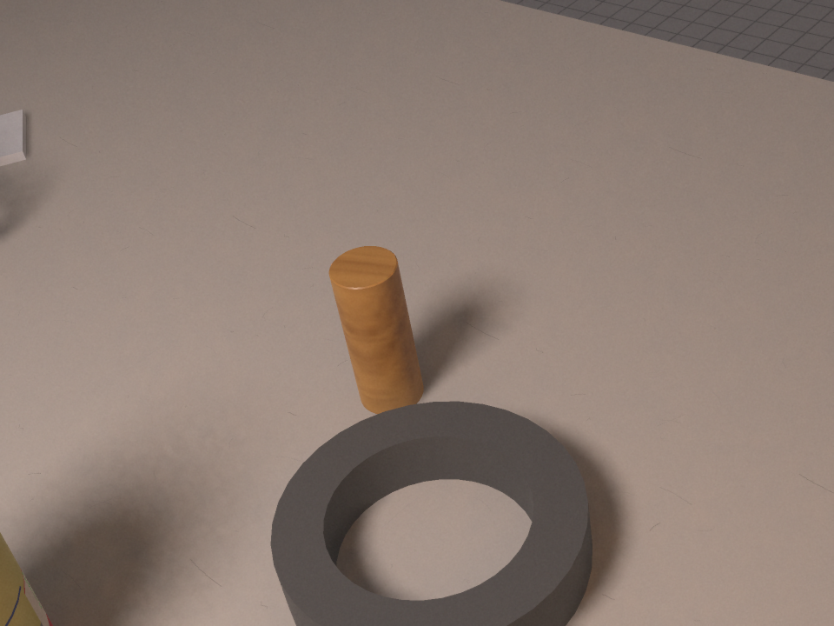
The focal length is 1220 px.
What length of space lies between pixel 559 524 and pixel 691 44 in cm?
163.6

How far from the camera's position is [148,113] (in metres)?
0.753

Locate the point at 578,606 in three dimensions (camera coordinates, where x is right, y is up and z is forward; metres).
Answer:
(0.056, -0.102, 0.425)

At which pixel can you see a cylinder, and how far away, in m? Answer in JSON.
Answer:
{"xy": [377, 328], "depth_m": 0.483}

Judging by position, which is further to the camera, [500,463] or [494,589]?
[500,463]

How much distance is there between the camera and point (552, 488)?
437 mm

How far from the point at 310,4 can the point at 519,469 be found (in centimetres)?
48.7

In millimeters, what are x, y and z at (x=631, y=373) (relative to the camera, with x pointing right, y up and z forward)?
(90, -25, 511)

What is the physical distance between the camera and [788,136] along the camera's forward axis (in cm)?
62.6

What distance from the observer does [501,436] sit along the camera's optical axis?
46.1 cm

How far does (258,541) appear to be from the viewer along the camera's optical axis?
0.471 meters

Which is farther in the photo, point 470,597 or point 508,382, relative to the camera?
point 508,382

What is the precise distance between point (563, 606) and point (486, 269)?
0.206m

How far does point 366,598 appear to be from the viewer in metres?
0.412

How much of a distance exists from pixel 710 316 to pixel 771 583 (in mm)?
143

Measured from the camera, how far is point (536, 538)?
0.421 meters

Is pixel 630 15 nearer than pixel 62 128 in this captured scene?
No

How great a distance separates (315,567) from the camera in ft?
1.397
